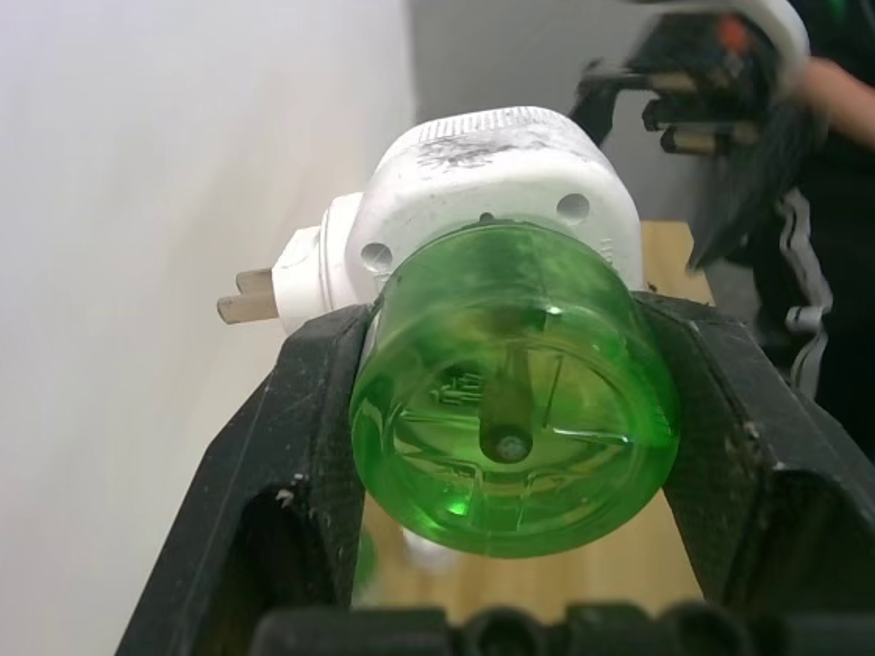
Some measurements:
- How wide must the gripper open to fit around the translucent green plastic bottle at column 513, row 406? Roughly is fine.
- The translucent green plastic bottle at column 513, row 406: about 4 centimetres.
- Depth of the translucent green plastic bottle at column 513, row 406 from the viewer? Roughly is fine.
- About 8 centimetres from the camera.
